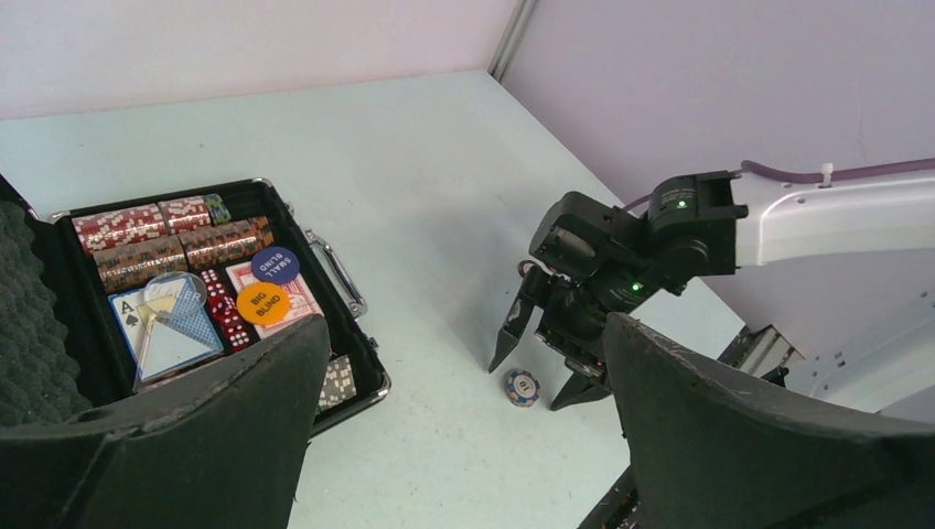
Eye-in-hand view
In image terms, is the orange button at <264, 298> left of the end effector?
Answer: Yes
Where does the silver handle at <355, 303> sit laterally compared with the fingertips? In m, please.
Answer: Left by 0.123 m
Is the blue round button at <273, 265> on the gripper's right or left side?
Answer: Left
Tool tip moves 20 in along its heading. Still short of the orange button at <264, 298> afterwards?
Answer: No
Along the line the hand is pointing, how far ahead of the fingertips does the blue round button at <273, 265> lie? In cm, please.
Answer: About 23.5 cm
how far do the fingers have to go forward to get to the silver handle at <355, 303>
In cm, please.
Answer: About 21.8 cm
